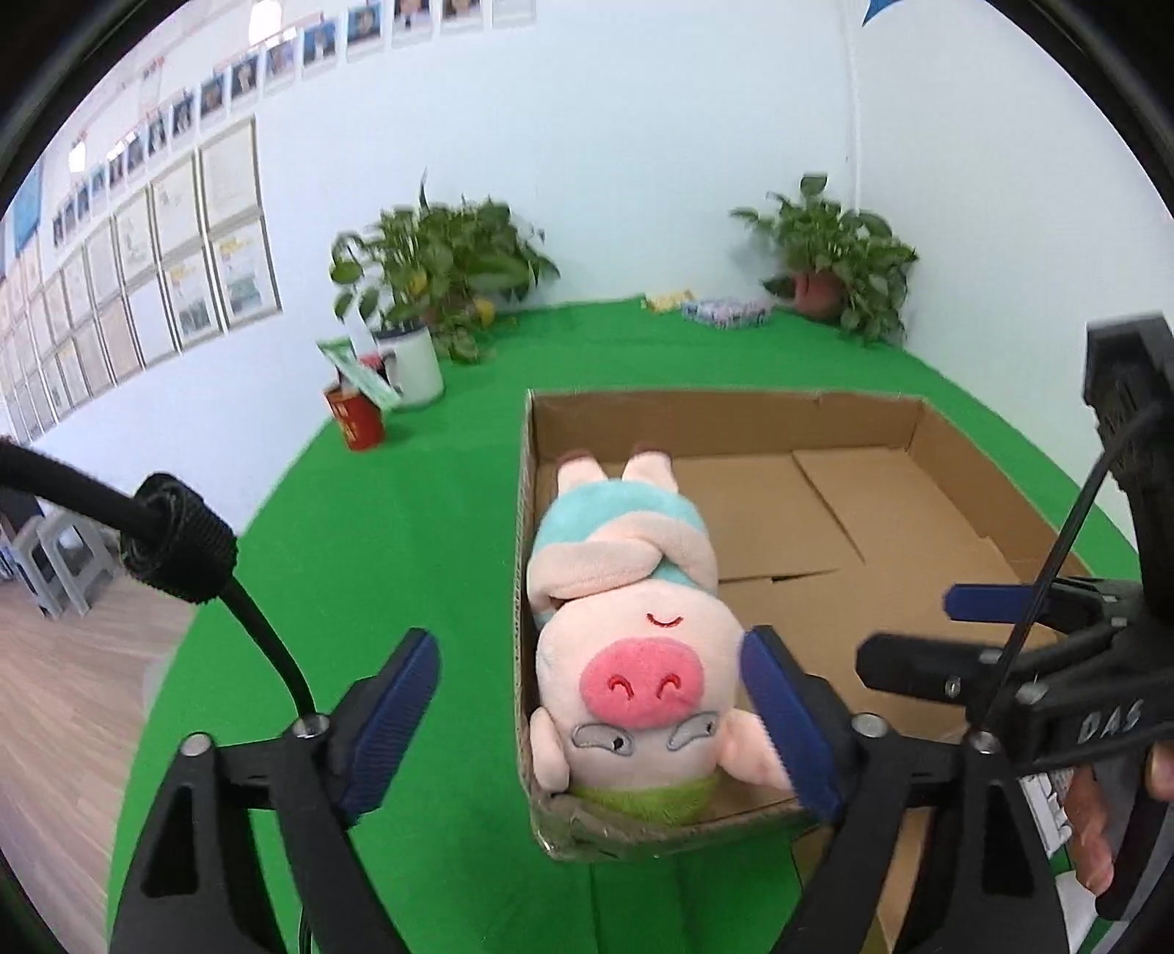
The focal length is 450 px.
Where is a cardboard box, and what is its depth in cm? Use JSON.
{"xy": [845, 511], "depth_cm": 36.7}
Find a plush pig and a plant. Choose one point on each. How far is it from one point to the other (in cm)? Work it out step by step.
Plush pig: at (633, 726), depth ≈ 15.4 cm
Plant: at (430, 263), depth ≈ 74.7 cm
Difference across the image ≈ 64.9 cm
Depth difference = 74.7 - 15.4 = 59.3 cm
Total distance = sqrt(difference across the image^2 + depth difference^2) = sqrt(64.9^2 + 59.3^2) = 87.9 cm
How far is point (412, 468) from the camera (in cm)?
48.0
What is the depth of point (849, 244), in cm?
76.0
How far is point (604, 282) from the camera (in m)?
1.054
